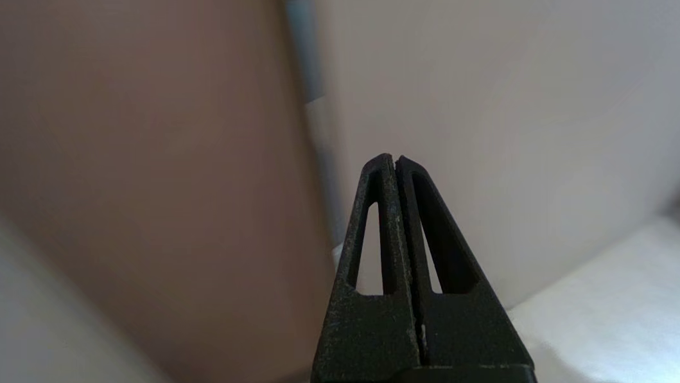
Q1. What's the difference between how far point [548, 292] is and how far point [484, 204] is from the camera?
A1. 0.35 meters.

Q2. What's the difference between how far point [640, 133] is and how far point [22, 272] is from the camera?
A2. 0.31 meters.

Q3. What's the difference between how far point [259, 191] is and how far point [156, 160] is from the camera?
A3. 0.09 meters.

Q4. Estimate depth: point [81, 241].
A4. I'd say 0.50 meters.

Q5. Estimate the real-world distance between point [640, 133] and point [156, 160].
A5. Estimated: 0.77 meters.

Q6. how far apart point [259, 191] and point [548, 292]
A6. Best guess: 0.77 meters.

